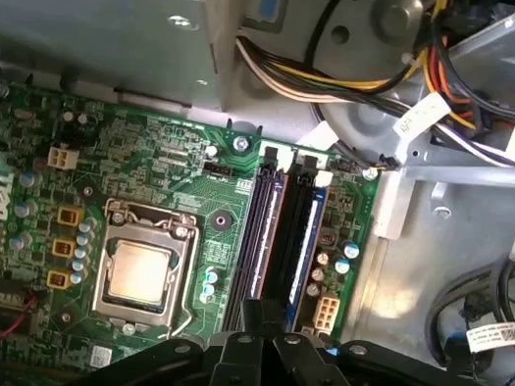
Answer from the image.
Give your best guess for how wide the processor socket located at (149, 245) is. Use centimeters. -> approximately 5.0 centimeters
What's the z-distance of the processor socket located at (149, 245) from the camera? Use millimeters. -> approximately 213 millimeters
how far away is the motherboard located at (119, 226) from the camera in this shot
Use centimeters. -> approximately 21.2 centimeters
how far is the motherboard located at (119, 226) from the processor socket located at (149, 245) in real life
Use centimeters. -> approximately 1.9 centimeters
